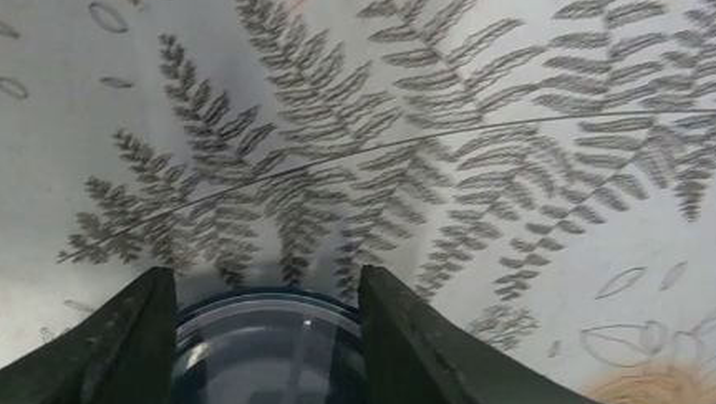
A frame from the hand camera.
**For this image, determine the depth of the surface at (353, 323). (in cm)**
16.1 cm.

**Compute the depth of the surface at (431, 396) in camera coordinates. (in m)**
0.086 m.

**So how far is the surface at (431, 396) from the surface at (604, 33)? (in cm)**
8.6 cm.

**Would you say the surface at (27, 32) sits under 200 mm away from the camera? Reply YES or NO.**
YES.

